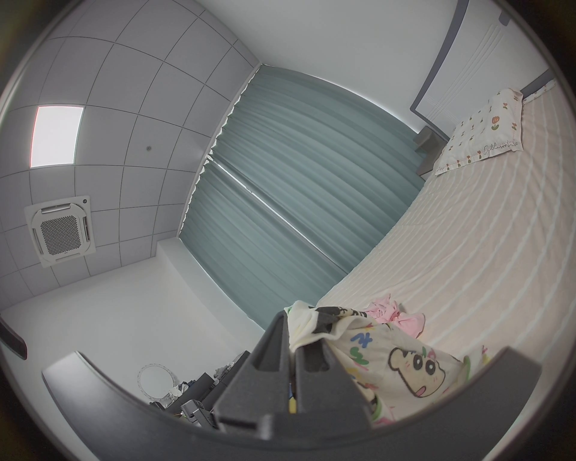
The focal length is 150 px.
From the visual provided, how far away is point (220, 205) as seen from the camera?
2148mm

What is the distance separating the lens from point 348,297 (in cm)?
96.9

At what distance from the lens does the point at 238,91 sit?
1681 millimetres

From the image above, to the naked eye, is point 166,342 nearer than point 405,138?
No

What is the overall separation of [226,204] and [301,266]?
1340 millimetres

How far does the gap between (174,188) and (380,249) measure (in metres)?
2.744

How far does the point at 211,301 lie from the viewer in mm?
2180

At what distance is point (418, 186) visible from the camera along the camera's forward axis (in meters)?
1.229

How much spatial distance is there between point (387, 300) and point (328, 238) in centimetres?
111.3

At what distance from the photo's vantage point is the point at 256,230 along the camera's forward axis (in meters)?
1.981

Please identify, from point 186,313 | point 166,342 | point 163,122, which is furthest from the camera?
point 186,313

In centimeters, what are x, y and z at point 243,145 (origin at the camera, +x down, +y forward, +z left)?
(-113.9, 185.4, 58.7)

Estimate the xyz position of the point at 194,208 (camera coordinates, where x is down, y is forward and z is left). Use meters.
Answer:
(-0.389, 2.398, 1.588)

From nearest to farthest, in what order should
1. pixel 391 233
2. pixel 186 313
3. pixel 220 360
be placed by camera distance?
pixel 391 233, pixel 220 360, pixel 186 313

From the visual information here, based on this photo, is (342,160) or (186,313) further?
(186,313)

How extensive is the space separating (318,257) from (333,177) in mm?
889

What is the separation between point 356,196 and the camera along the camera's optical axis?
1.480 meters

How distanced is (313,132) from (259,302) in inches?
92.99

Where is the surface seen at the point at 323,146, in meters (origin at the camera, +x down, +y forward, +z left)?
(-0.897, 1.509, -0.381)

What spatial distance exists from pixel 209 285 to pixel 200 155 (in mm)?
2086

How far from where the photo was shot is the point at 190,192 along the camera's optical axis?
2.326 metres

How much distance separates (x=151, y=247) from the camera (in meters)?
2.276

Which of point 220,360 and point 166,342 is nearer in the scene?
point 166,342
